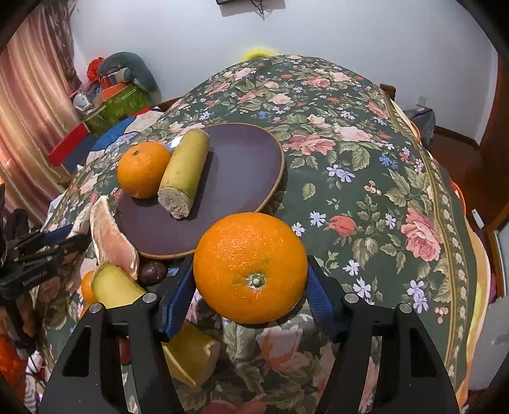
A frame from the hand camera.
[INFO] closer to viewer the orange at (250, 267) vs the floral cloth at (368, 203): The orange
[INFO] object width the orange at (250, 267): 2.2 inches
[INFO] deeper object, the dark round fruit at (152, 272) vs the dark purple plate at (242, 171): The dark purple plate
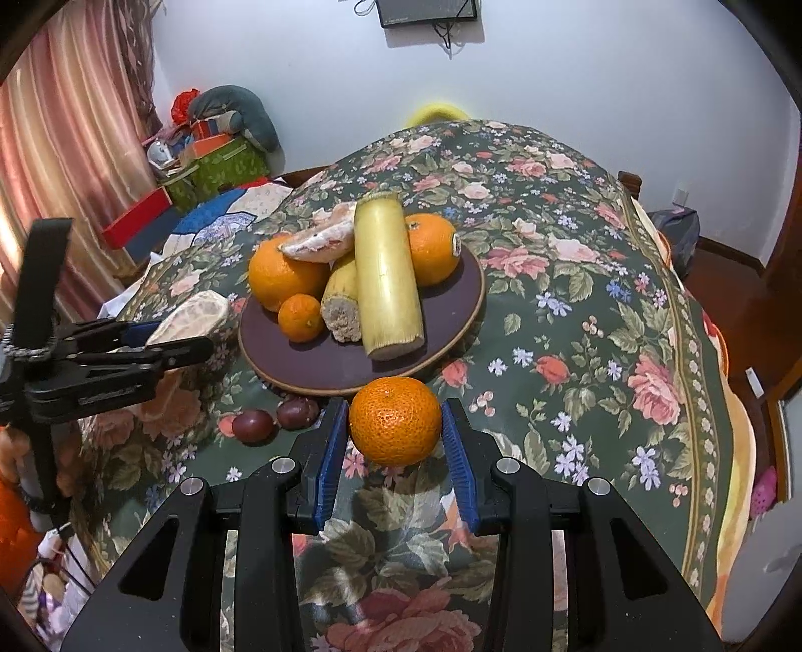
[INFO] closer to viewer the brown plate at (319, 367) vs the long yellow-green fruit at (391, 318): The long yellow-green fruit
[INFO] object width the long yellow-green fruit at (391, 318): 1.3 inches
